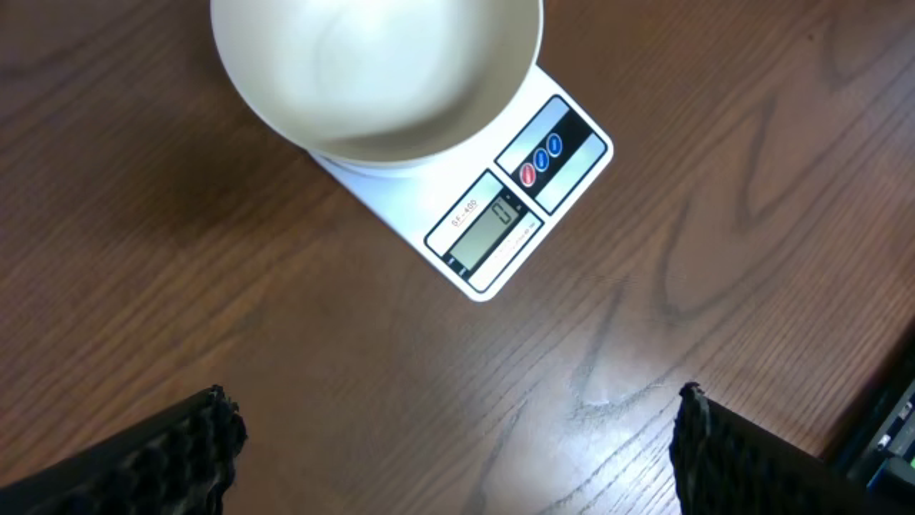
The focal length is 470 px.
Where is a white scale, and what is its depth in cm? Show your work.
Pixel: (475, 205)
Opposite edges: (398, 232), (542, 70)
Size in the image = √((542 - 398)² + (232 - 70)²) = 217 px
True size ≈ 15.2 cm
Depth = focal length × true size / size in the image = 470 × 15.2 / 217 = 32.9 cm
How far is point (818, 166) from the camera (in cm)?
36.0
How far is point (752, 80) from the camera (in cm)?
36.1
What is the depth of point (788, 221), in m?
0.355
